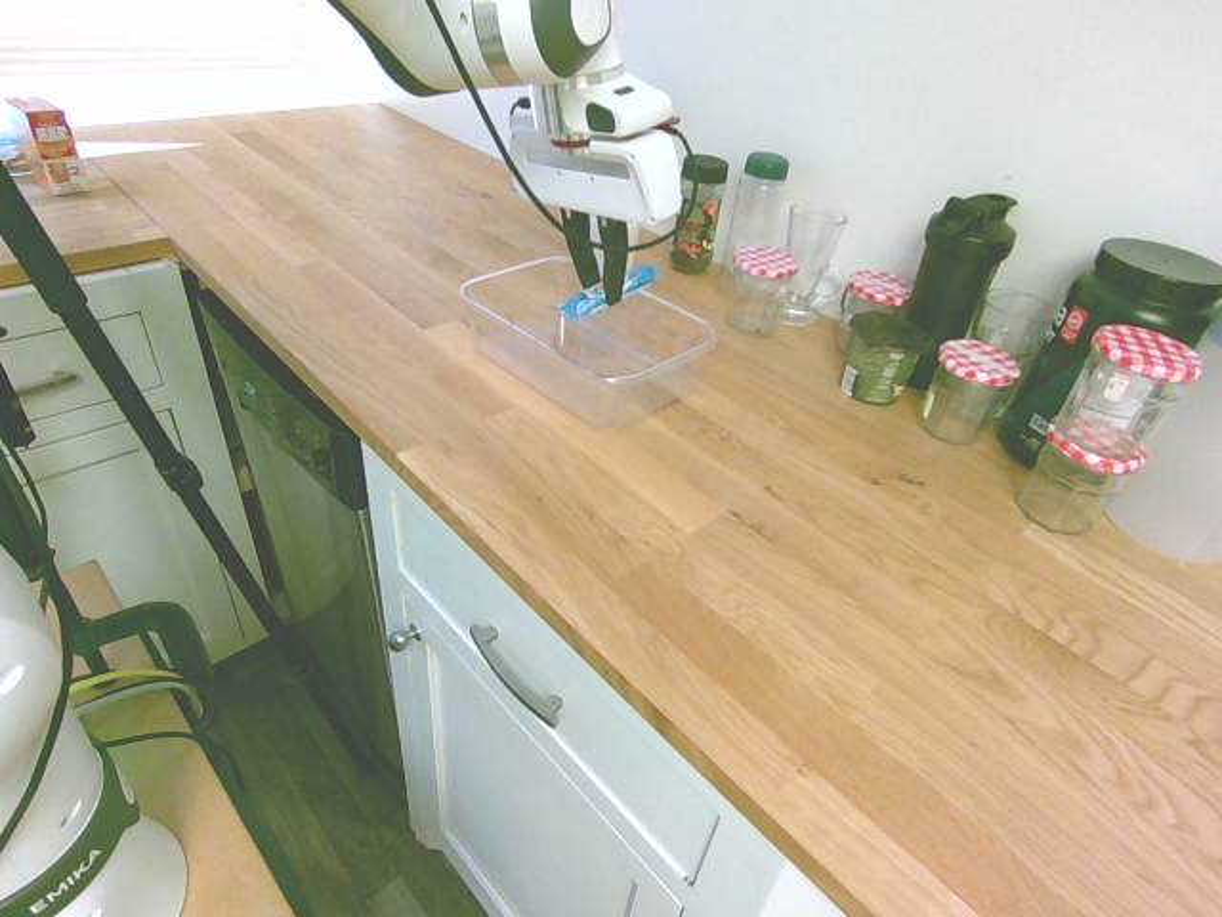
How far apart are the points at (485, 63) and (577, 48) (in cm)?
7.0
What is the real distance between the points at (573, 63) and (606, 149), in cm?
10.1
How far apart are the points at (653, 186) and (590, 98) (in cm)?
8.8
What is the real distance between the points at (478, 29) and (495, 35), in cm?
1.5
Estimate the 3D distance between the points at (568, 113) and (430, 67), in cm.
12.3
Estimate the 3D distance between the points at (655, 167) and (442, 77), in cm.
18.6
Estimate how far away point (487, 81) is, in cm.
57.4
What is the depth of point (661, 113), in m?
0.634
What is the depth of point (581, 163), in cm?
69.0
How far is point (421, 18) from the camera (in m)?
0.542
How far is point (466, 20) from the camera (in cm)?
53.2
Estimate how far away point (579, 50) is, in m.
0.548
